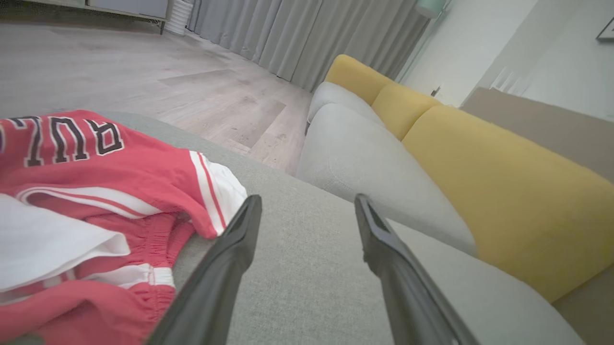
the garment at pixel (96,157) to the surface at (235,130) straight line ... 118 cm
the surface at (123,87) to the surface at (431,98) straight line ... 186 cm
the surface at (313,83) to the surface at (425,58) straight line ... 148 cm
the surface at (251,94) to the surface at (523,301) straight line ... 208 cm
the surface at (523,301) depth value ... 45 cm
